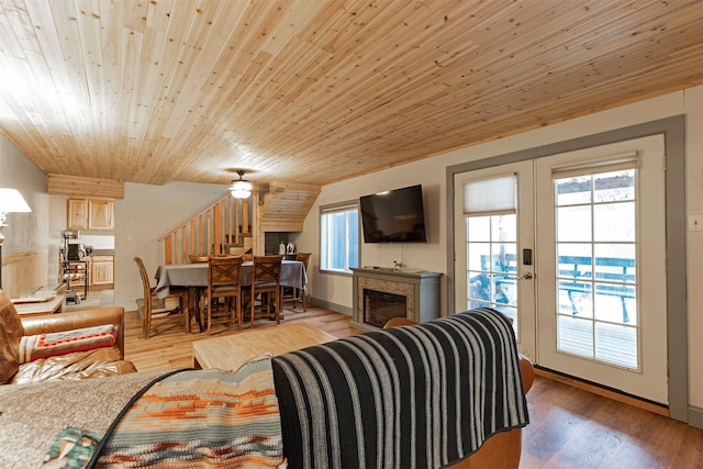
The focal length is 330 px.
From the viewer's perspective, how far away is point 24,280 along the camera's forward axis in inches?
141

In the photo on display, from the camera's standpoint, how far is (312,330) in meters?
2.68

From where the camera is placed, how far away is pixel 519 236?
3.04 meters

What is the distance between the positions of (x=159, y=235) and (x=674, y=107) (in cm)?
663

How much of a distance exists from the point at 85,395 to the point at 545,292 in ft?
10.4

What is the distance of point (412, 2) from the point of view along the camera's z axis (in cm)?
142

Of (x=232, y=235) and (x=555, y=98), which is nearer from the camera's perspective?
(x=555, y=98)

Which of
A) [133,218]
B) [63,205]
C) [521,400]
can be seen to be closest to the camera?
[521,400]

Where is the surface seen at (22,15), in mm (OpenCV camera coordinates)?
(-1465, -973, 1451)

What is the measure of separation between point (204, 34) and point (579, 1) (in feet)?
5.64

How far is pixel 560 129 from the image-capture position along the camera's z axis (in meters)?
2.77

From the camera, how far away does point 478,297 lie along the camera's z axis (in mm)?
3406

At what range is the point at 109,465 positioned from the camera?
0.50 metres

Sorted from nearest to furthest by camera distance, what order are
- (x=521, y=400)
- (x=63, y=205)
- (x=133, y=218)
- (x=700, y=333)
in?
(x=521, y=400)
(x=700, y=333)
(x=133, y=218)
(x=63, y=205)

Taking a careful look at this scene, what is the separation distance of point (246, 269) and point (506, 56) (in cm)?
393

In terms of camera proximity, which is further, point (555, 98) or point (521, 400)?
point (555, 98)

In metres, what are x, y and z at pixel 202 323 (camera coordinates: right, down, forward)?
(-1.99, 1.19, 4.35)

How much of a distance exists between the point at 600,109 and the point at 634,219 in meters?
0.88

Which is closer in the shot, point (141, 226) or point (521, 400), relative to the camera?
point (521, 400)

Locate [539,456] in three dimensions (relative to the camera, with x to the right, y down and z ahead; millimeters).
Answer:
(1055, 1243, 1826)

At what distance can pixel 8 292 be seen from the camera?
3.07 metres

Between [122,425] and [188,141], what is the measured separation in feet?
10.8

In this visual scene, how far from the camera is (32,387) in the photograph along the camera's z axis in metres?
0.61
